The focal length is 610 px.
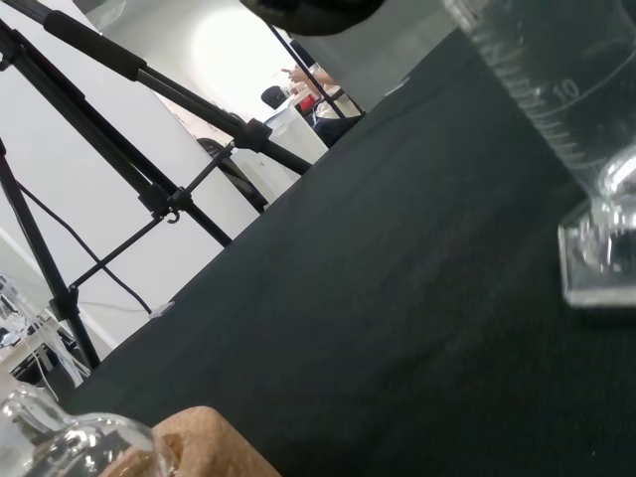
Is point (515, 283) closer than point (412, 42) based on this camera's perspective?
Yes

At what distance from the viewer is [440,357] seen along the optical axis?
17.2 cm

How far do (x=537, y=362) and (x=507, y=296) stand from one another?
3.5cm

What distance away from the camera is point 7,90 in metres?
2.058

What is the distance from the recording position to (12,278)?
7.972 ft

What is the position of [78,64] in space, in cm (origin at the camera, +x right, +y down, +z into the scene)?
(-89.4, -64.8, 225.8)

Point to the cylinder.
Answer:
(556, 90)

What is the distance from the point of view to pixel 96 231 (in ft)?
6.994

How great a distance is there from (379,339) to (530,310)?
6.2 centimetres

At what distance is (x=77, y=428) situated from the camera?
15.4 centimetres

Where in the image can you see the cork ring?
[188, 448]

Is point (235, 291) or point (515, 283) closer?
point (515, 283)

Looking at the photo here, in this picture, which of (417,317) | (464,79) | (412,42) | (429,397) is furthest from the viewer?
(412,42)

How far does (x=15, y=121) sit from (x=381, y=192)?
2.010m

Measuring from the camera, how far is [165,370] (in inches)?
15.37

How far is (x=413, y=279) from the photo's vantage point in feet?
0.759

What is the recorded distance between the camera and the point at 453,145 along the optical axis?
1.157ft

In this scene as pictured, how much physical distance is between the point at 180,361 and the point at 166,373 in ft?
0.037

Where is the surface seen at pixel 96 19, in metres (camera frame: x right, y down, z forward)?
(-2.082, -2.053, 5.706)
